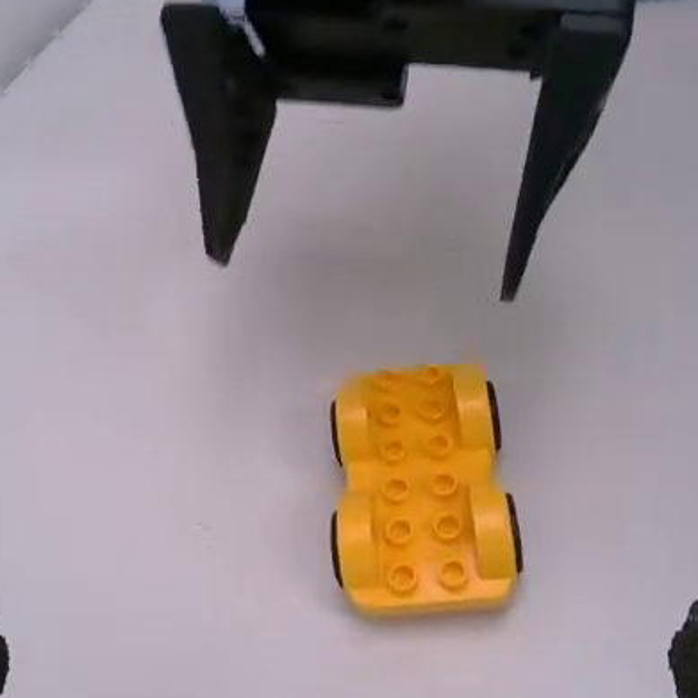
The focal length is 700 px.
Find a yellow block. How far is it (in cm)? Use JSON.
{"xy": [425, 534], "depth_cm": 23.2}
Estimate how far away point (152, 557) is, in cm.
26.8
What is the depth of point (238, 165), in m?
0.23
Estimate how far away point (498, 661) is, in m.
0.22
